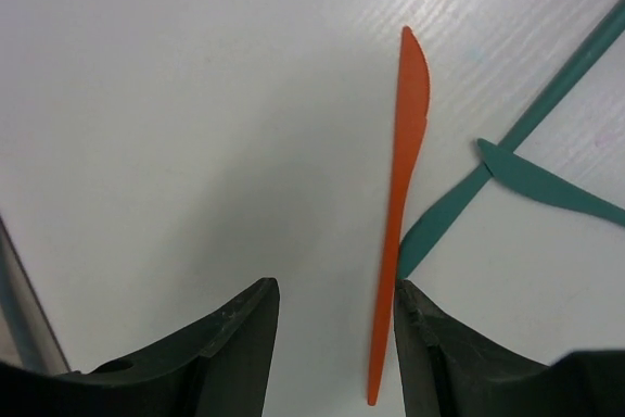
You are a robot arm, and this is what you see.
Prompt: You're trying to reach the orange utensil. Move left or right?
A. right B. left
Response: A

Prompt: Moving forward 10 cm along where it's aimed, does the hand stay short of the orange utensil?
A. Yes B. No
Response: B

